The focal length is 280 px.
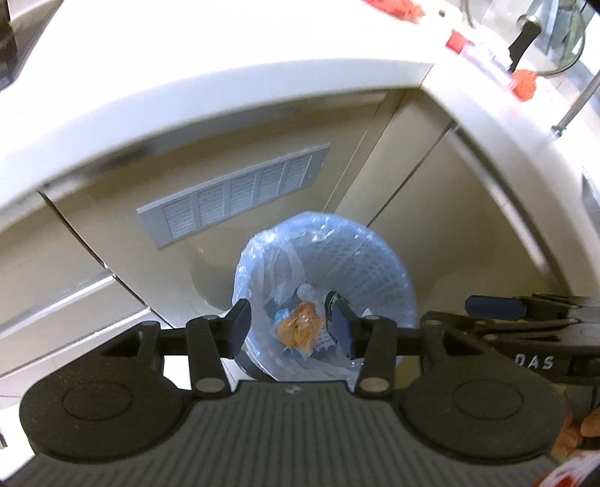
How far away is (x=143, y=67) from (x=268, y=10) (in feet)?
0.500

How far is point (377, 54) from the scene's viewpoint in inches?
7.57

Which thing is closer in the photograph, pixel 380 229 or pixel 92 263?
pixel 92 263

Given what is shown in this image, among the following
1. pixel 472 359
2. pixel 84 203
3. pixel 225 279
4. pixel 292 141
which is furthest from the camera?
pixel 225 279

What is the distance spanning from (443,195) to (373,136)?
12.5 centimetres

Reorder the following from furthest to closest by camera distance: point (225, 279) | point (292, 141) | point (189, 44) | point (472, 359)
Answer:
point (225, 279), point (292, 141), point (189, 44), point (472, 359)

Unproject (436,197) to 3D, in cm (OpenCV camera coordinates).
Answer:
(19.1, -5.1, 33.5)

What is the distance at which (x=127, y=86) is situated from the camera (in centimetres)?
11.6

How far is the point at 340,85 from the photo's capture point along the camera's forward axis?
0.665 ft

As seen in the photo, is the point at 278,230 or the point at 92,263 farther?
the point at 278,230

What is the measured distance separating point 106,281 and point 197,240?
0.131 metres

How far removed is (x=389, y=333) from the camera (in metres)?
0.089

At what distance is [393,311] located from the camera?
0.389 metres

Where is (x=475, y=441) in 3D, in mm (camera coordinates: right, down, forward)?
(36, 40, 35)

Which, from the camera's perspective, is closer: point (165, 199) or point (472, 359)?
point (472, 359)

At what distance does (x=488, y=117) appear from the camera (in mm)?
207

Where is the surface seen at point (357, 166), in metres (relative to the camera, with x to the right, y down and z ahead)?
(0.101, -0.110, 0.421)

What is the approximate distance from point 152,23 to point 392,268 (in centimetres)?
41.5

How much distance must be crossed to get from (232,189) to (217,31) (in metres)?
0.166

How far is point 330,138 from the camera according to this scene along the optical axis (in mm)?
310

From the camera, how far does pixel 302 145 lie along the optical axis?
295mm

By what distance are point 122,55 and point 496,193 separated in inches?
14.60

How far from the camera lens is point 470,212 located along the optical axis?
0.295 meters
